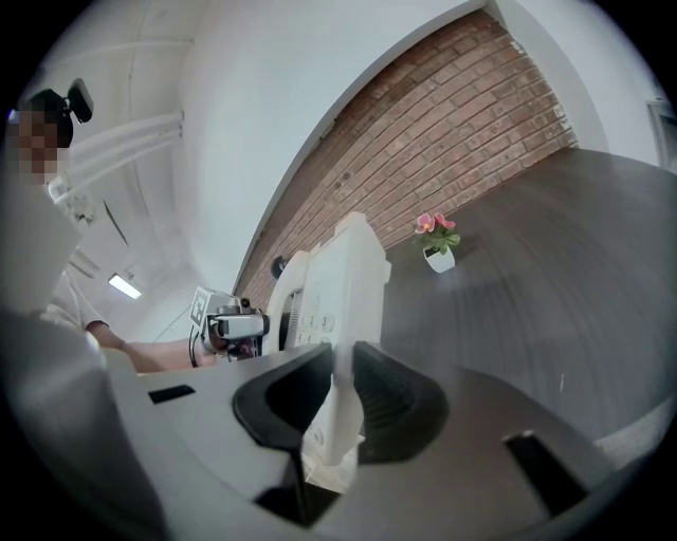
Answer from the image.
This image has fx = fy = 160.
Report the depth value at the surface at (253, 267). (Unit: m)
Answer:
1.803
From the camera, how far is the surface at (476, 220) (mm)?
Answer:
446
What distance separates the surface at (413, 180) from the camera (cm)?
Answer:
63.4
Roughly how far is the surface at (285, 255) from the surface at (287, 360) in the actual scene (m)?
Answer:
1.381
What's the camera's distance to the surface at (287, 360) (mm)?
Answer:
73
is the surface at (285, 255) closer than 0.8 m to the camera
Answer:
no
